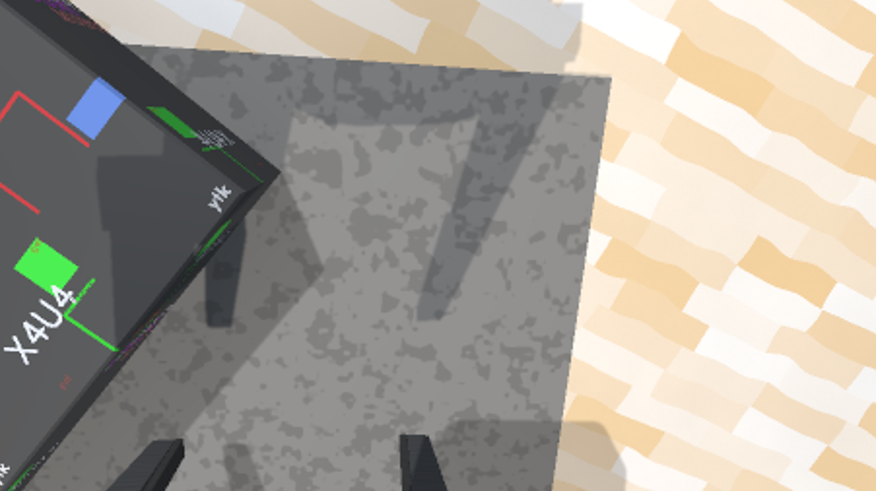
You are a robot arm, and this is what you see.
gripper axis vs point (527, 78): inside 51 mm? Yes or no?
Answer: No
To grab the box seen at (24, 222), do I steer left or right?
Answer: Left
In camera terms, does the TCP go up or down to point at the box?
Answer: Up
how far is point (875, 24) away from the gripper tips
Answer: 223 mm
With depth held fixed, what translation aligns the gripper with point (272, 144)?
Answer: 8 mm left, 83 mm up
Tool tip moves 20 mm along its heading. Still short of point (272, 144) afterwards? Yes or no?
Answer: Yes
How far is point (527, 78) beyond where the jaws currently end, along the gripper axis?
Answer: 32 mm
